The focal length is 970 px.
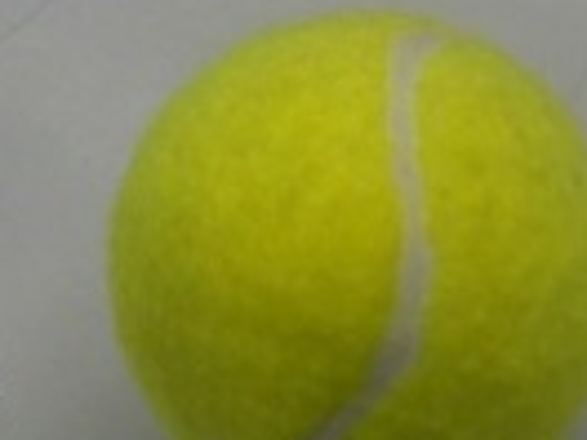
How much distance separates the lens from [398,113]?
102 millimetres

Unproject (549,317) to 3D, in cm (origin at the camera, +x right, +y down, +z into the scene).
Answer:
(2.8, 1.0, 10.3)

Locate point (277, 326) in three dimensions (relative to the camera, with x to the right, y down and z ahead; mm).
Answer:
(-1, 11, 100)

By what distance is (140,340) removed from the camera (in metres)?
0.115

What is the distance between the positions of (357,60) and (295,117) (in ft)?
0.035

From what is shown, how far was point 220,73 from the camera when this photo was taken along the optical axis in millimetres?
116

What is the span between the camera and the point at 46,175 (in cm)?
19.3

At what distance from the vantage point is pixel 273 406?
0.103 metres

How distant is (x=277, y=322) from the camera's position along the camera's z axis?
10.0 centimetres

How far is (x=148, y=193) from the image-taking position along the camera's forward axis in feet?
0.368

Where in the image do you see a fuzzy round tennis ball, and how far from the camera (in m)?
(366, 268), 0.098 m

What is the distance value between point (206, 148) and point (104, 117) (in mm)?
101

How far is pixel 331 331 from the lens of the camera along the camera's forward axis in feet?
0.324

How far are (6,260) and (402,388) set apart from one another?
0.102m

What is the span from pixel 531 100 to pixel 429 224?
2.4 centimetres
